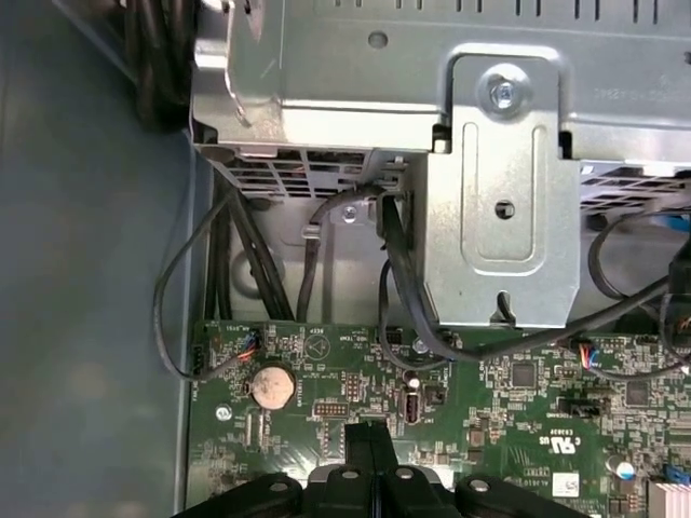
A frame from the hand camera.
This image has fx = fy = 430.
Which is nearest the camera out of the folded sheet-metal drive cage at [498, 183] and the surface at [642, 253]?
the folded sheet-metal drive cage at [498, 183]
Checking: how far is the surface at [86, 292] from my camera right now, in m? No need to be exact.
0.12 m
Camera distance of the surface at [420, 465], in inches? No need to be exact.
8 in
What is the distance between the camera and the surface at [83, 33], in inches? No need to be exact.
5 in
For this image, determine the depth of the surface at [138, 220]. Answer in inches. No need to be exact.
6 in
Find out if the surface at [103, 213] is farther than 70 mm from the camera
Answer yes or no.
yes
